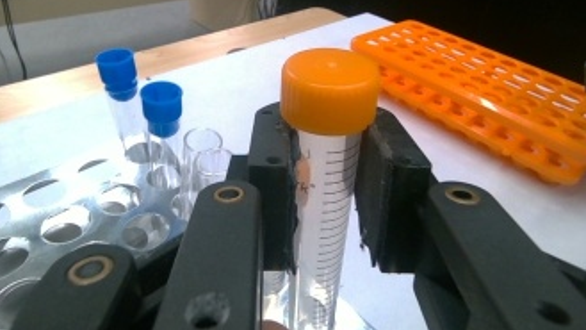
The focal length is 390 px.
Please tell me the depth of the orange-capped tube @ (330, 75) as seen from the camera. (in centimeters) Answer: 9.2 cm from the camera.
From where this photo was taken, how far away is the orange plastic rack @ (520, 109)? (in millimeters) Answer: It's about 331 mm away.
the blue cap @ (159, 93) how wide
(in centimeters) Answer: 1.4 cm wide.
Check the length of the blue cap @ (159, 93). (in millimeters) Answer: Maybe 22 mm.
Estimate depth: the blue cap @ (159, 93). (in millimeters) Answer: Somewhere near 153 mm.
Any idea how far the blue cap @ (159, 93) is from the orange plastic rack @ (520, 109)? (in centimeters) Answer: ~31.0 cm
